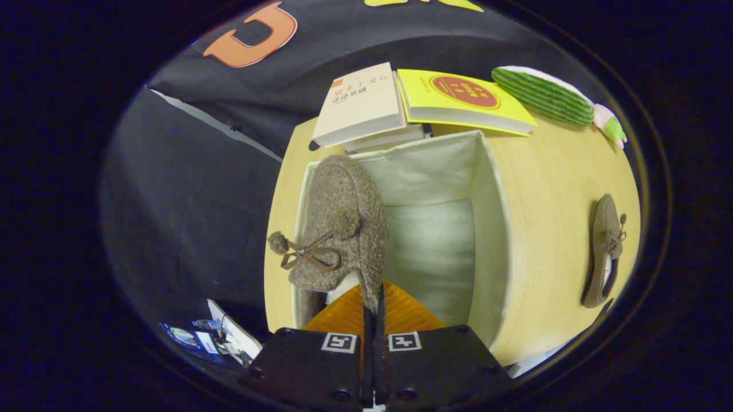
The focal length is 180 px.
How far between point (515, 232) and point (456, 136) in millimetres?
204

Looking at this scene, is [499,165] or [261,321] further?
[261,321]

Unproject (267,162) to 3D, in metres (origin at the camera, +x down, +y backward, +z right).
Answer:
(-0.249, -0.758, -0.499)

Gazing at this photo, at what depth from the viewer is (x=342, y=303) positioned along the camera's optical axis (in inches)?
4.05

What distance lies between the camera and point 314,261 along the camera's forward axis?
128mm

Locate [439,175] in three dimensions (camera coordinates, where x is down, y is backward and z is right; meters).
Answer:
(-0.042, -0.197, 0.077)

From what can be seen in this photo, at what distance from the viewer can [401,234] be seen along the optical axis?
286 millimetres

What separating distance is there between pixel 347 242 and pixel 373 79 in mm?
395

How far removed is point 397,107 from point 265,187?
2.457ft

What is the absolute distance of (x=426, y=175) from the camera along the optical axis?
0.198 m

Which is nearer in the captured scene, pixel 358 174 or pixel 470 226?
pixel 358 174

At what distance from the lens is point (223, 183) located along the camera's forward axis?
0.563 m

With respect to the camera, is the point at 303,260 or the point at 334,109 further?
the point at 334,109

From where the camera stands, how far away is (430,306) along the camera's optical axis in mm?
229

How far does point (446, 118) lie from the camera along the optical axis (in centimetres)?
24.6

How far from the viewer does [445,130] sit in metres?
0.326

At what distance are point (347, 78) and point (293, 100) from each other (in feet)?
0.839

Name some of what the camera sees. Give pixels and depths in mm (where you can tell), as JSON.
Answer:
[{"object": "open cream fabric storage box", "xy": [487, 229]}, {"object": "yellow book", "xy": [458, 99], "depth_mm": 234}, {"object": "wooden table", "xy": [550, 229]}, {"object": "green striped plush toy", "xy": [544, 95]}, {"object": "brown woolly shoe", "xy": [344, 223], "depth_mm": 129}]
